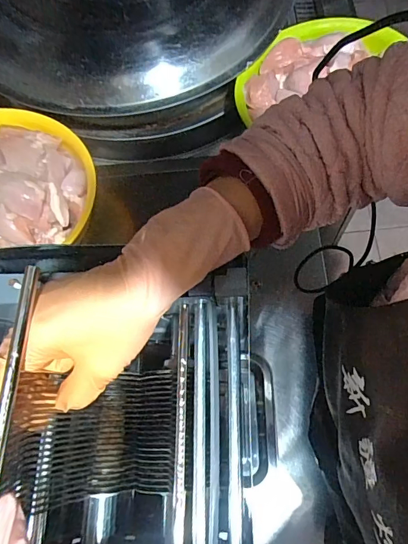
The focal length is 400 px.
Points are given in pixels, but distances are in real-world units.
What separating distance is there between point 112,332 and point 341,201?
20.0 cm

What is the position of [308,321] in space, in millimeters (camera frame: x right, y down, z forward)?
(163, 76, 606)

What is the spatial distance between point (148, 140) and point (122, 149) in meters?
0.056

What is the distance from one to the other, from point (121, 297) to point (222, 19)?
586 millimetres

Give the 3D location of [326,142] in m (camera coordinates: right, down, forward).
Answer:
(0.091, -0.096, 0.285)

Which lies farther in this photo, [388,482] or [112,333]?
[112,333]

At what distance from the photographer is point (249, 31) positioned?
66.3 cm

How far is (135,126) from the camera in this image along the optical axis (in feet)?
2.455

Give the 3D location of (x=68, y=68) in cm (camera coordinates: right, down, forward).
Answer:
(-20.7, -31.8, 64.3)

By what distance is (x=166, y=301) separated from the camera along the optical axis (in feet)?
0.893

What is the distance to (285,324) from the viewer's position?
608mm

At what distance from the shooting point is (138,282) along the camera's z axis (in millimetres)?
266

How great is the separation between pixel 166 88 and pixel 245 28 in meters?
0.177

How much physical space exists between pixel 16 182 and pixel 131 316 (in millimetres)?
406

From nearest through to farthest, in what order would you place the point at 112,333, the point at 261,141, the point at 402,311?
1. the point at 402,311
2. the point at 112,333
3. the point at 261,141

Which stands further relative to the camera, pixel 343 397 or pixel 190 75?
pixel 190 75

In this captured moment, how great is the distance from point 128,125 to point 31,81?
16.2cm

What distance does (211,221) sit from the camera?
0.921 feet

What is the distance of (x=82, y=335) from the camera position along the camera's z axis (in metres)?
0.256

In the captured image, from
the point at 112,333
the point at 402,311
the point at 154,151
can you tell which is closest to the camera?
the point at 402,311

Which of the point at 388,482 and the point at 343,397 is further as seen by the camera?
the point at 343,397

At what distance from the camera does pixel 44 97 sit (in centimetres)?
65.9

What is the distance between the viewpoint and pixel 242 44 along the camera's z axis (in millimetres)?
654
